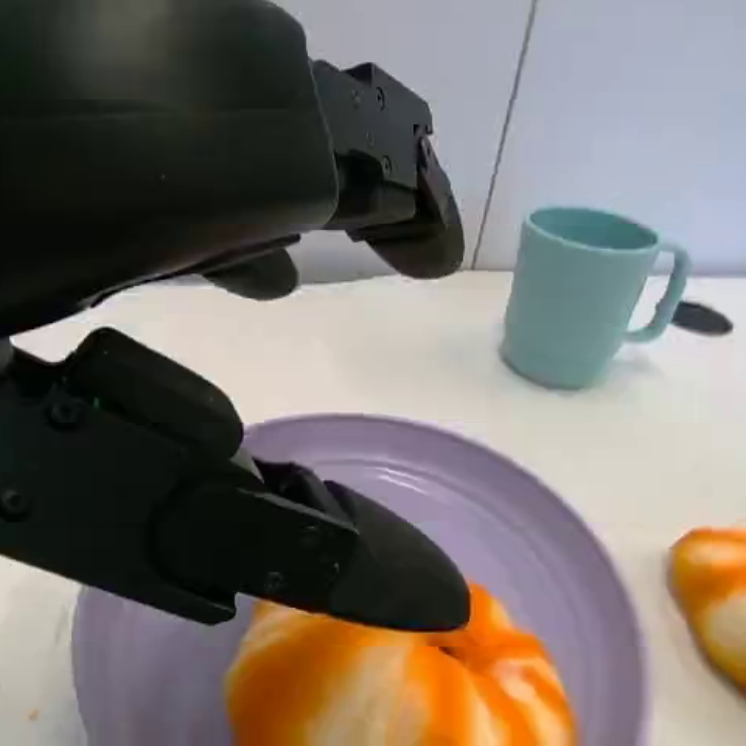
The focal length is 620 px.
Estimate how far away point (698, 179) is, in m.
0.54
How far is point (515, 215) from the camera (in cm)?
53.8
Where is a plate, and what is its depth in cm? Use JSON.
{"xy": [149, 669], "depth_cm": 21.3}
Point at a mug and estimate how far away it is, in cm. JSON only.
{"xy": [585, 260], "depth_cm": 35.5}
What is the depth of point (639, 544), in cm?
30.0
